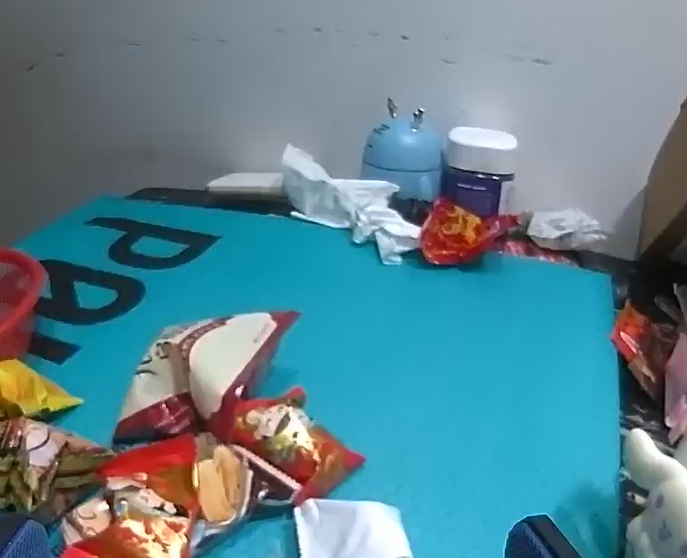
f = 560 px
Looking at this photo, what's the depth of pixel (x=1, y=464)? 219 millimeters
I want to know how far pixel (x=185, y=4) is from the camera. 593 millimeters
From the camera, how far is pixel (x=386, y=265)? 481 millimeters
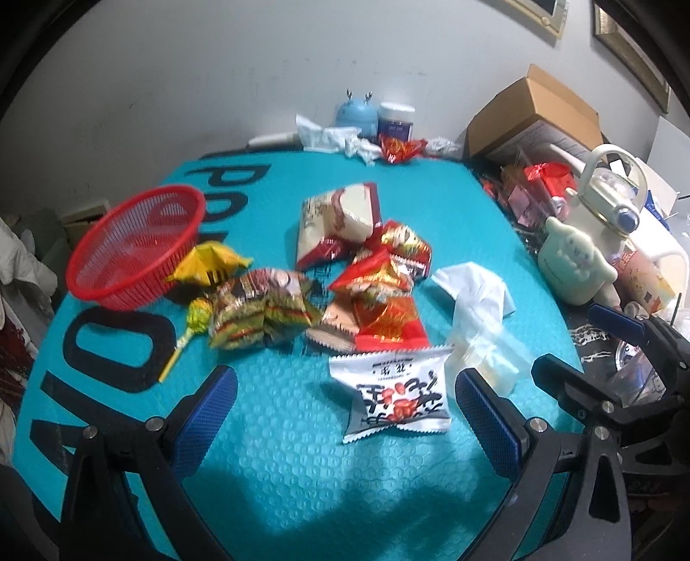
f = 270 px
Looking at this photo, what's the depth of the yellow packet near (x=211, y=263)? 191 millimeters
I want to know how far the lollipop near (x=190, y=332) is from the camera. 183 millimeters
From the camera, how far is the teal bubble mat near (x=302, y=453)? 144 millimeters
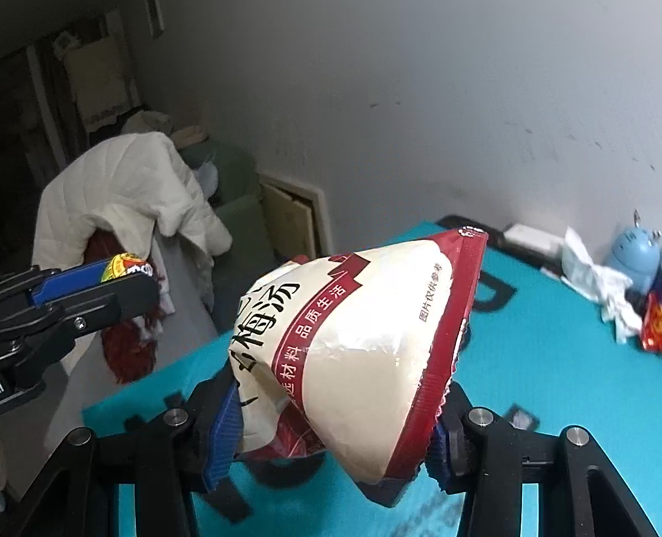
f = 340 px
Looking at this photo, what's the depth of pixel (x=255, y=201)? 1161 millimeters
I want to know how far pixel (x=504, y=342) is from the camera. 363 millimeters
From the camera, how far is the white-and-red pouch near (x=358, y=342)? 85 millimeters
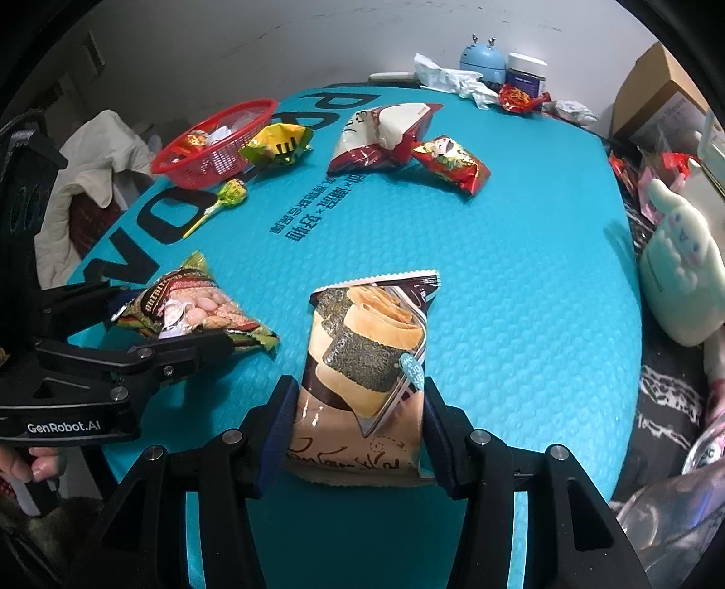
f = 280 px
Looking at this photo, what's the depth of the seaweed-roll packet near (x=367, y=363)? 114 millimeters
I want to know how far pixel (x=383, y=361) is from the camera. 113 millimeters
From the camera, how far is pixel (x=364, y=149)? 217 millimeters
